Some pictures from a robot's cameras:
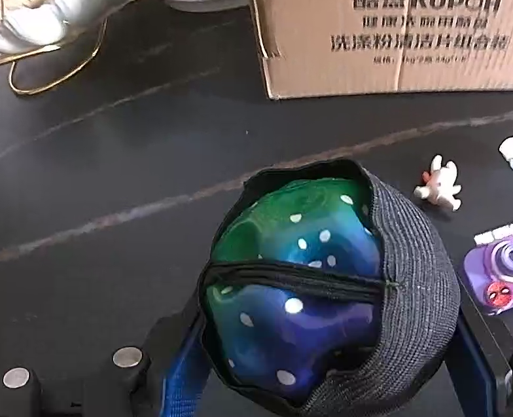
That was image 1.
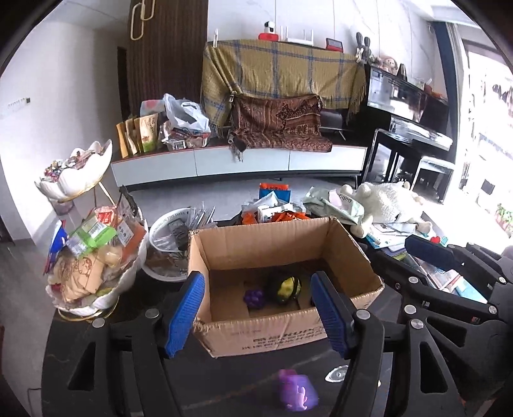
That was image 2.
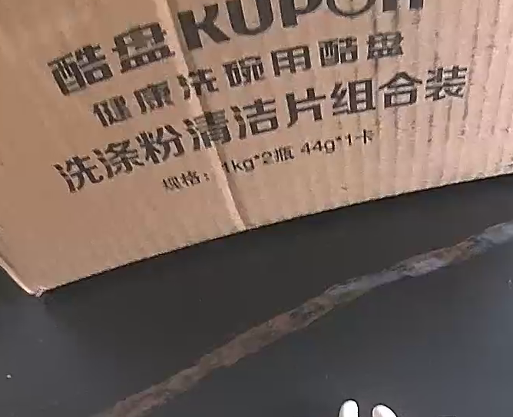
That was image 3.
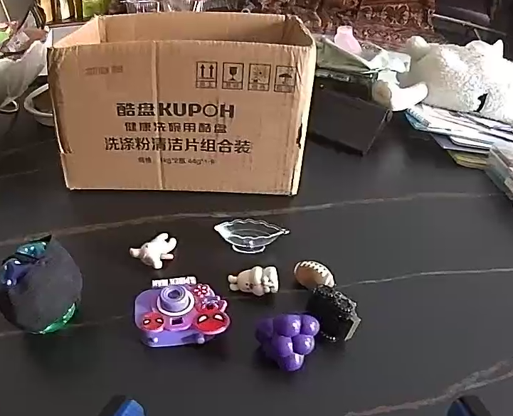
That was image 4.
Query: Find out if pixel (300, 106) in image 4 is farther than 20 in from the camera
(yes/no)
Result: no
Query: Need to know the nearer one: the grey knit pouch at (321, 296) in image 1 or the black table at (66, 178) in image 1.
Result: the grey knit pouch
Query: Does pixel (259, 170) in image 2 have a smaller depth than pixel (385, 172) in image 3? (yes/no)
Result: no
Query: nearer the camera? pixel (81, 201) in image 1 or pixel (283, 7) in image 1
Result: pixel (283, 7) in image 1
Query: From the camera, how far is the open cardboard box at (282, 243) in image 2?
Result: 12.3 in
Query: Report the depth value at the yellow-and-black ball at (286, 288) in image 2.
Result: 12.7 in
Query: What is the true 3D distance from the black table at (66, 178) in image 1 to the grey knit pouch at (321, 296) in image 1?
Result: 11.9 in
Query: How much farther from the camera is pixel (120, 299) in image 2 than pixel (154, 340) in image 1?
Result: 9.7 in
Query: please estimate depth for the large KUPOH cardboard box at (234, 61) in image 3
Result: 5.2 in
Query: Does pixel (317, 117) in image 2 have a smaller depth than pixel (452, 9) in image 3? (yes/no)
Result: no
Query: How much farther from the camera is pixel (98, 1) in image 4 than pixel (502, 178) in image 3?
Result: 51.4 in
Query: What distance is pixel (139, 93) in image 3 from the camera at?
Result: 5.3 in
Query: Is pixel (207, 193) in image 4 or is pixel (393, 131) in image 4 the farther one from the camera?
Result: pixel (393, 131) in image 4
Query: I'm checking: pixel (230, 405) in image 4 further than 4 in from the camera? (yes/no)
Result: yes
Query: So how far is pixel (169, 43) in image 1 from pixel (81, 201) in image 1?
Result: 7.9 in
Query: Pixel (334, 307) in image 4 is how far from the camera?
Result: 10.8 in
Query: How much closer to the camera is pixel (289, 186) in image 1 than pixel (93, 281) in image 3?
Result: 4.2 in
